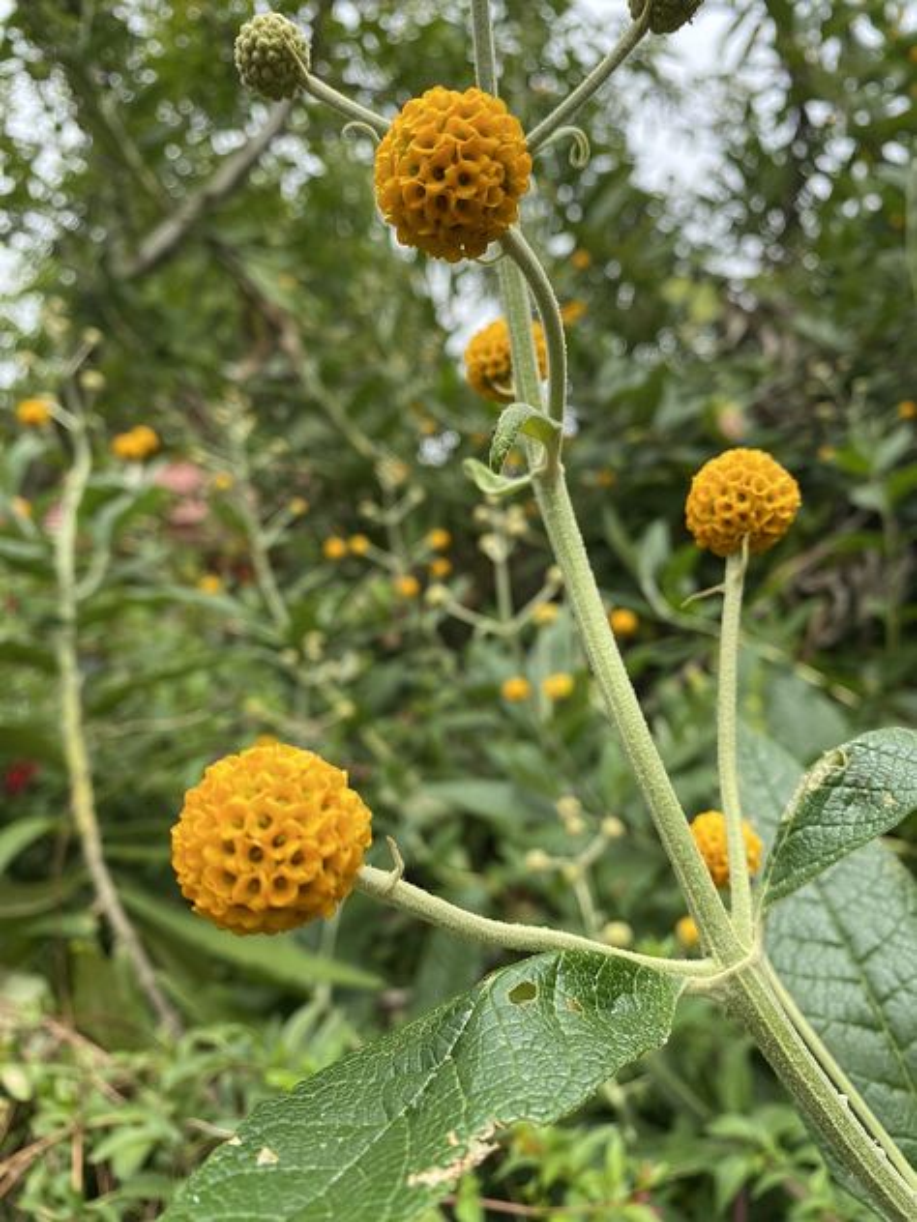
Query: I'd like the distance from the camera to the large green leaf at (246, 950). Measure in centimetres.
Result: Depth: 38.6 centimetres.
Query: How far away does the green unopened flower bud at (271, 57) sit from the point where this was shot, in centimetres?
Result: Approximately 21.3 centimetres.
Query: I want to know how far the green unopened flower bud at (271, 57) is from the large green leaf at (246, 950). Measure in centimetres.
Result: ~22.8 centimetres
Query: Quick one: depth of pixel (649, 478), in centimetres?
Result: About 49.1 centimetres from the camera.
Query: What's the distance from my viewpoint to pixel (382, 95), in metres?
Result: It's roughly 0.525 metres from the lens.
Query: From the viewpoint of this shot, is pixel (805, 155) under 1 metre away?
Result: Yes
